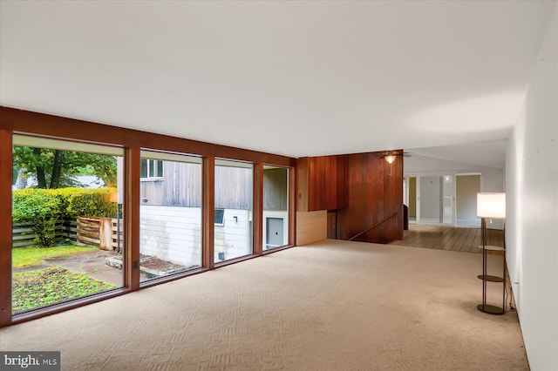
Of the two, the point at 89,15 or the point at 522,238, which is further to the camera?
the point at 522,238

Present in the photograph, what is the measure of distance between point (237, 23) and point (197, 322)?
2940 millimetres

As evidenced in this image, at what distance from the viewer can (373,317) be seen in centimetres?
344

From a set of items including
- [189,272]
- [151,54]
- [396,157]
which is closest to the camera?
[151,54]

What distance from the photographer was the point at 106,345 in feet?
9.19

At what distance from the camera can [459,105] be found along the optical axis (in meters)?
3.19

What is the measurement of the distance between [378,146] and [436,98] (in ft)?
10.2

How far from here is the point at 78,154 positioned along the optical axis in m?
4.00

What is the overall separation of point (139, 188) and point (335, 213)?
6.56 meters

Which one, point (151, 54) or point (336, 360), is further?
point (336, 360)

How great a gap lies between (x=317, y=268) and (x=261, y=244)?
1.59 meters

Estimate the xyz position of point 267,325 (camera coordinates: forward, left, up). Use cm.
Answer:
(324, 12, -148)

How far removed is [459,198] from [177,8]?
51.1 feet

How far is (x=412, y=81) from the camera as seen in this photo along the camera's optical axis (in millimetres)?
2492

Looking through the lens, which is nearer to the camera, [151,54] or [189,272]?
[151,54]

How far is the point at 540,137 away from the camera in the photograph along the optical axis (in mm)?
2027

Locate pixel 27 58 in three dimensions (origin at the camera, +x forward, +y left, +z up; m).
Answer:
(2.10, 1.72, 0.87)

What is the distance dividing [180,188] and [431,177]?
39.2 feet

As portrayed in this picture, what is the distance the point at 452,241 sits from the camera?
336 inches

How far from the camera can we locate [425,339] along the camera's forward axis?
292 centimetres

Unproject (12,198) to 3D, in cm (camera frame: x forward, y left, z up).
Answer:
(332, 288, -15)

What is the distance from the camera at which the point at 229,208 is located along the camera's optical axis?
673 centimetres

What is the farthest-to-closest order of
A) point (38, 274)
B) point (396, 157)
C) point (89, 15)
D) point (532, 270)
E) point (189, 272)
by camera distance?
1. point (396, 157)
2. point (189, 272)
3. point (38, 274)
4. point (532, 270)
5. point (89, 15)
